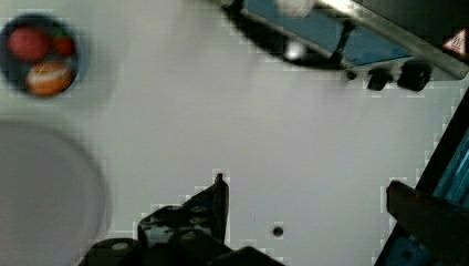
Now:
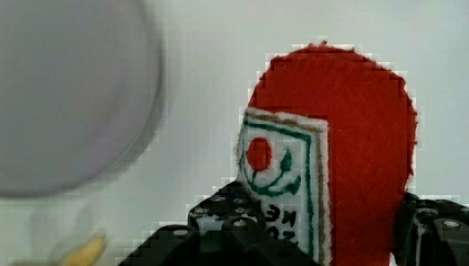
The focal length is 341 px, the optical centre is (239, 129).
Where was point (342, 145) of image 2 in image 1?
out of view
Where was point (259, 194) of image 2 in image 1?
moved
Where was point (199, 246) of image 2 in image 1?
on the gripper
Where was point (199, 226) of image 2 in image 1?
on the gripper
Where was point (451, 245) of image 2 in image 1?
on the gripper
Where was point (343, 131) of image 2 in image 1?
out of view
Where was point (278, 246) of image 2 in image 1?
on the gripper
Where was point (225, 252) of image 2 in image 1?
on the gripper
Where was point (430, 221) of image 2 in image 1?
on the gripper
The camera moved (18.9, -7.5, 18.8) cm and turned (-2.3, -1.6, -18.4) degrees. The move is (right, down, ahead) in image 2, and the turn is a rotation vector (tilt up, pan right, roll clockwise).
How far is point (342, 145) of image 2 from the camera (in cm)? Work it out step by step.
Match in image 1: out of view, so can't triangulate
Depth by eye ≈ 11.8 cm
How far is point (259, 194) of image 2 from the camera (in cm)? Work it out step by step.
Match in image 1: it moved, so can't triangulate
Depth by eye ≈ 12.7 cm
